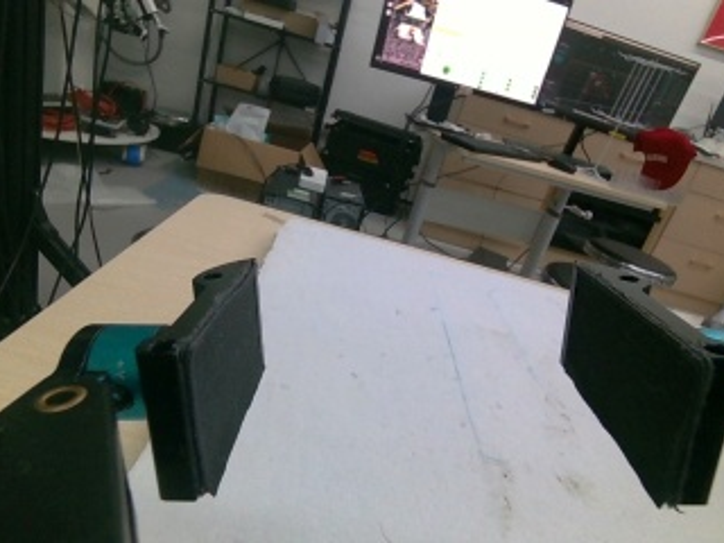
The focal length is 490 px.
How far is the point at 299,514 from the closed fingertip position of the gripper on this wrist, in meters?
0.116

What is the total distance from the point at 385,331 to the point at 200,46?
3.278m

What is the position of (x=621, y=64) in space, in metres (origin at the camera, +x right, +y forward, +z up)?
(0.959, 1.798, 0.767)

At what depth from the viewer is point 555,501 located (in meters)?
0.229

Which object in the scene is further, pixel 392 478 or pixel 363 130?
pixel 363 130

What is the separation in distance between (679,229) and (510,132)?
1.205 metres

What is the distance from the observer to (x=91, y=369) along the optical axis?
0.238 ft

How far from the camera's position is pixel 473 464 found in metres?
0.237

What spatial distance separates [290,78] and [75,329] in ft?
10.336

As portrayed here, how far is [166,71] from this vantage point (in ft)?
10.266

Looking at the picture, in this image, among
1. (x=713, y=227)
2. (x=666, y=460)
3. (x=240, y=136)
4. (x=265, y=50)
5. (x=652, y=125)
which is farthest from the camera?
(x=265, y=50)

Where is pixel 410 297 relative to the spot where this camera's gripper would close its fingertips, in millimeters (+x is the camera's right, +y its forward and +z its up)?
(28, 280, -13)

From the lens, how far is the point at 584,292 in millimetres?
109

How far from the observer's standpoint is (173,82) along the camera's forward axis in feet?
10.358

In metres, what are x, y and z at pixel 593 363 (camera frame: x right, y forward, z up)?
(0.049, 0.103, -0.019)

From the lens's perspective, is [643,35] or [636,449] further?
[643,35]

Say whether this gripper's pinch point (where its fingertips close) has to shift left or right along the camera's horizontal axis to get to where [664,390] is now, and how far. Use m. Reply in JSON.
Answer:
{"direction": "right", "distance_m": 0.038}

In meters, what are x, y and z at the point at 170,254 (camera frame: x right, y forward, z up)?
(-0.149, 0.384, 0.013)

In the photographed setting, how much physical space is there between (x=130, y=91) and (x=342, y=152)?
1327mm

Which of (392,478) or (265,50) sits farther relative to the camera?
(265,50)

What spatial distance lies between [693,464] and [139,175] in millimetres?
2871

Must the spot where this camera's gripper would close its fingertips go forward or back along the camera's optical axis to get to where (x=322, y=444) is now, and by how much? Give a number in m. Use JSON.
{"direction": "forward", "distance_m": 0.108}

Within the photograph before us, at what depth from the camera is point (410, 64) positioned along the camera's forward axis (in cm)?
170.9

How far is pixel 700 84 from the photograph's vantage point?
3047 mm

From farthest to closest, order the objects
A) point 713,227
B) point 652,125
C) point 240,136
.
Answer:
point 713,227 > point 240,136 > point 652,125

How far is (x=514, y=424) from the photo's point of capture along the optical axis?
27.7 cm

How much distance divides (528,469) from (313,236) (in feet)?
0.916
